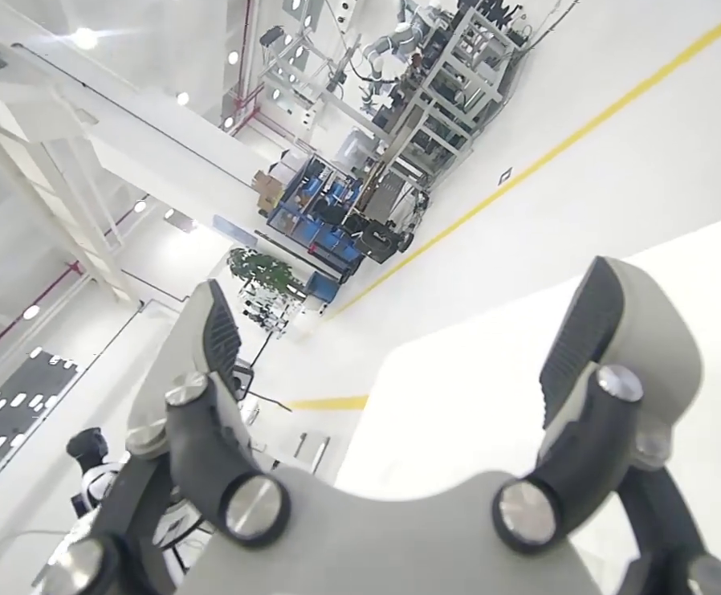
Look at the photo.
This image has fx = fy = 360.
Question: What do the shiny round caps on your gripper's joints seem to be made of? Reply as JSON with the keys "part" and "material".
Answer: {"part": "round joint caps", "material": "metal"}

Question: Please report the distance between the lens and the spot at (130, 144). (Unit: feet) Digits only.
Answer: 16.0

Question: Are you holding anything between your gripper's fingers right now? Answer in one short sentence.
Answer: No, my gripper's fingers are open with nothing held between them.

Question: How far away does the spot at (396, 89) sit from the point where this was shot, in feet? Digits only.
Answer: 11.9

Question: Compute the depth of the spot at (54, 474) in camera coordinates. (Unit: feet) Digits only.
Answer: 19.8

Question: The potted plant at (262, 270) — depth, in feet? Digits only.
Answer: 20.4

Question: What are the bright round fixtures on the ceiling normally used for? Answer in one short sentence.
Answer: They are normally used to light up the room.

